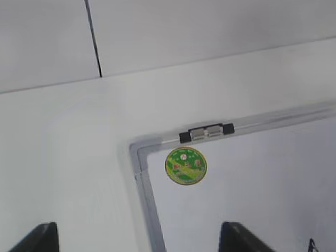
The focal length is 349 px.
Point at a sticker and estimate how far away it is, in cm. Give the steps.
Pixel: (186, 164)
Endpoints: (165, 166), (206, 166)
Apparent span = 206 - 165 = 41 px
Real span ≈ 5.3 cm
Distance = focal length × real span / apparent span = 349 × 5.3 / 41 = 45.1 cm
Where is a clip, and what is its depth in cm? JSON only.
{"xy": [207, 132], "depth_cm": 46.8}
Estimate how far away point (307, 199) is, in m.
0.431
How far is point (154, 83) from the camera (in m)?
0.514
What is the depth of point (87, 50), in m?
0.463
